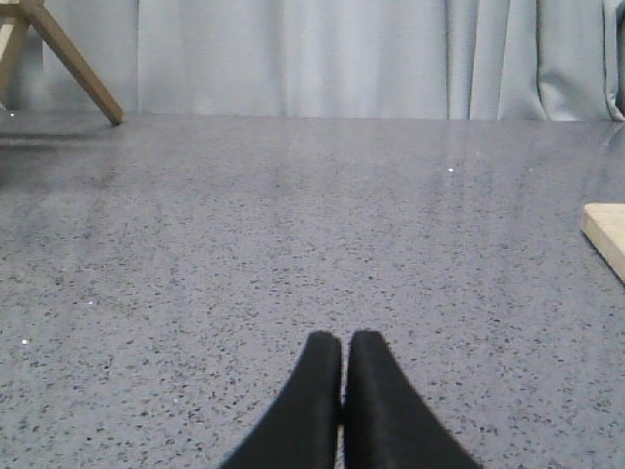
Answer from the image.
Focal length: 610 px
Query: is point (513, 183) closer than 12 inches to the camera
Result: no
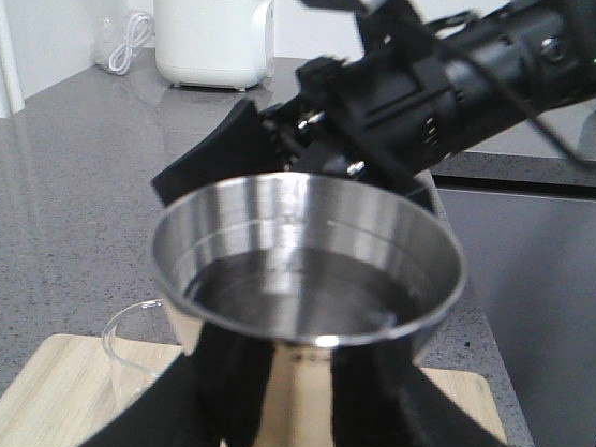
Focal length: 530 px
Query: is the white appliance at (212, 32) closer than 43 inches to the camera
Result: yes
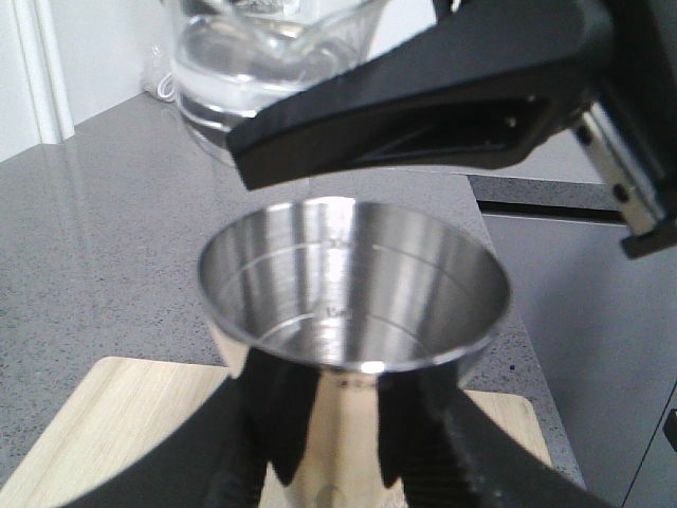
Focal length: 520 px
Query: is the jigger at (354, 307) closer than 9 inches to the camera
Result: yes
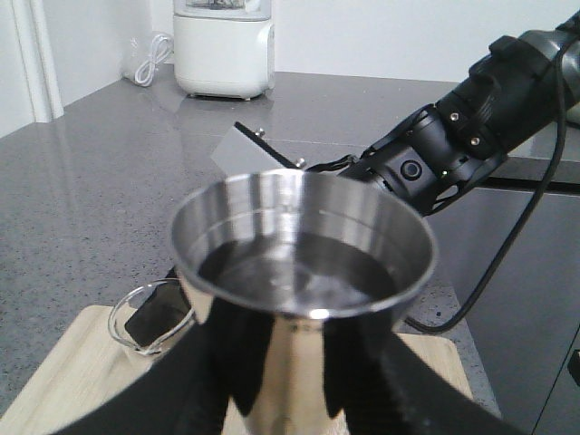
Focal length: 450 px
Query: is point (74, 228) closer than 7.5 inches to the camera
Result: no
